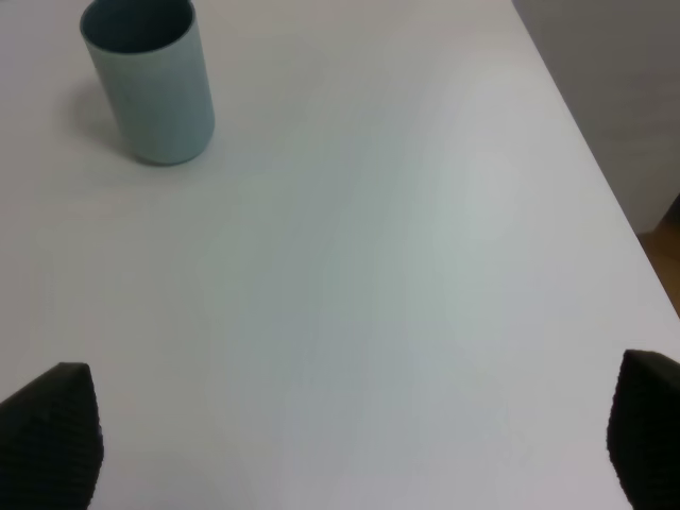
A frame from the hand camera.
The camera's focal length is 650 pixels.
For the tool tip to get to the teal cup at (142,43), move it 5.0 inches to the left, 1.4 inches up and 14.8 inches forward.
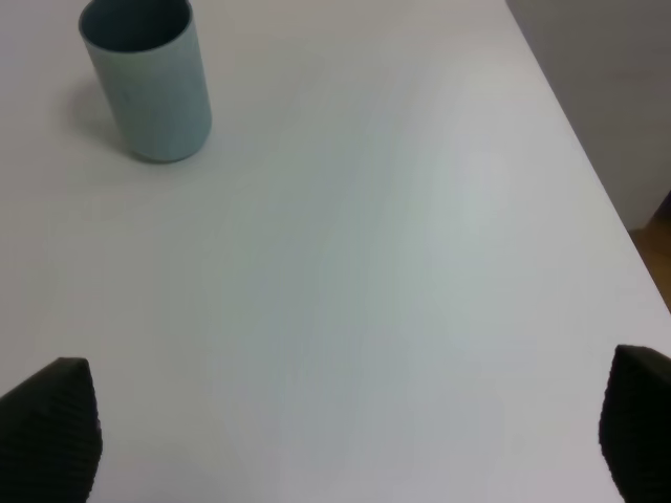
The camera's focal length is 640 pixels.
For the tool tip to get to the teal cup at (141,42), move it 5.0 inches to the left, 1.4 inches up and 14.8 inches forward.
